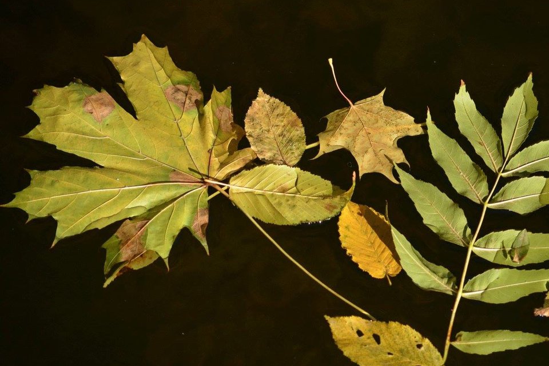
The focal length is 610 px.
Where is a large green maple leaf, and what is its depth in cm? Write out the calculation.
Location: (134, 158)
Opposite edges: (56, 231), (229, 90)
Size in pixels = sqrt((229 - 56)^2 + (231 - 90)^2) = 223 px
Actual size: about 15.8 cm
Depth = focal length * actual size / size in pixels = 610 * 15.8 / 223 = 43.2 cm
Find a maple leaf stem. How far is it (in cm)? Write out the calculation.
Location: (289, 256)
Opposite edges: (206, 179), (374, 319)
Size in pixels = sqrt((374 - 206)^2 + (319 - 179)^2) = 219 px
Actual size: about 16.2 cm
Depth = focal length * actual size / size in pixels = 610 * 16.2 / 219 = 45.1 cm
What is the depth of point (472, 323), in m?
0.457
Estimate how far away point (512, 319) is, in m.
0.459
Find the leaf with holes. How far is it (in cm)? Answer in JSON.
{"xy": [388, 349], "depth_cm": 42.6}
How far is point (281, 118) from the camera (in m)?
0.442
